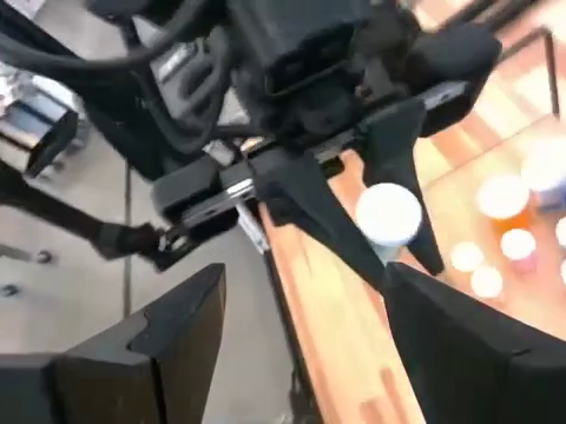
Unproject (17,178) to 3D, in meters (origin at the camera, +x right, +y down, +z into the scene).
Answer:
(-0.404, -0.051, 0.562)

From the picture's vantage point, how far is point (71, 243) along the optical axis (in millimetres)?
2956

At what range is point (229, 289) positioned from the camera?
178.0 centimetres

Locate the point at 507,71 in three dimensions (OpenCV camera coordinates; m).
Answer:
(0.333, -0.209, 0.575)

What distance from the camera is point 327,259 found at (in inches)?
24.31

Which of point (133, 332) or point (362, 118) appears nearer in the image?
point (133, 332)

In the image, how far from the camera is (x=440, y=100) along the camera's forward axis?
20.9 centimetres

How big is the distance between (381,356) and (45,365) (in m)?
0.525

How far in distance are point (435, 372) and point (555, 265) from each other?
406mm

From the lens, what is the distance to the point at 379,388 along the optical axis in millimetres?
488

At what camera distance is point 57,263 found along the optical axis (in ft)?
9.642

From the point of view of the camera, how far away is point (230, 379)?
61.27 inches

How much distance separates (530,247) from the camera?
369 millimetres

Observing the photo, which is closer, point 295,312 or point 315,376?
point 315,376

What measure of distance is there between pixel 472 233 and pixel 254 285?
1.326 m

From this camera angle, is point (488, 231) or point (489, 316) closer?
point (489, 316)

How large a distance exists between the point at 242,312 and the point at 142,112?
4.143 ft

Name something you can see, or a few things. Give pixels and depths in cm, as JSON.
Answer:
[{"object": "white cap", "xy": [388, 216], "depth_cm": 15.9}]
